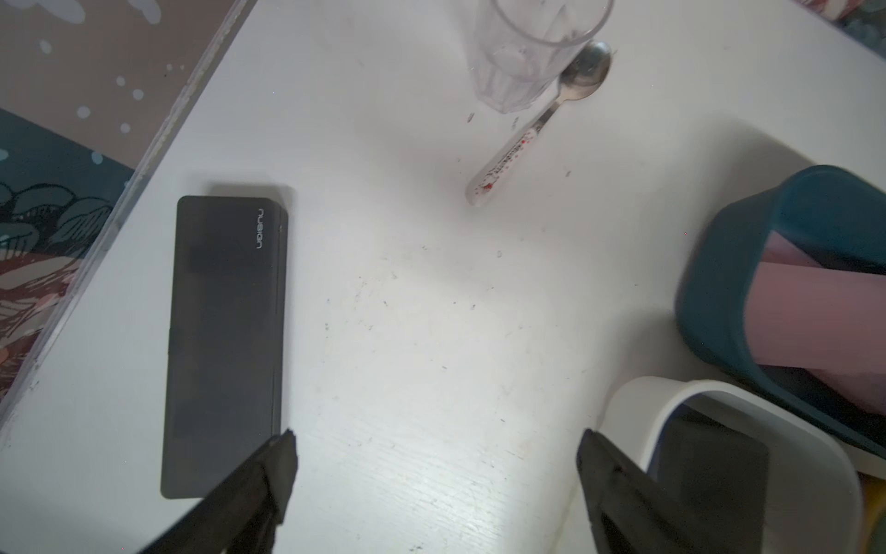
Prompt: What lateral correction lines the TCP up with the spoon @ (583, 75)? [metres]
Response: 0.126 to the right

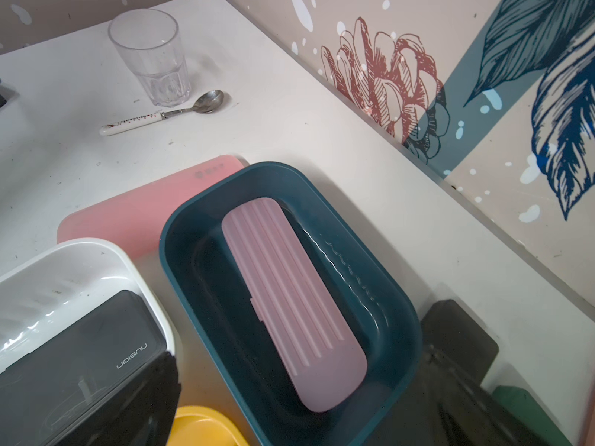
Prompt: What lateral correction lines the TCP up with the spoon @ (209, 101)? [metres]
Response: 0.144 to the left

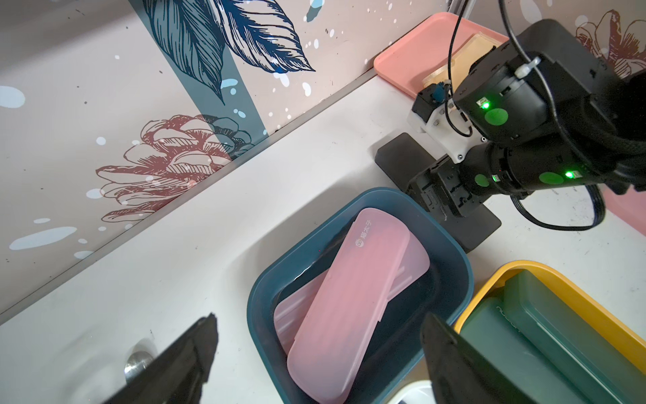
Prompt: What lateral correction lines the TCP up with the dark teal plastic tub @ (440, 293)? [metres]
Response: 0.159 to the right

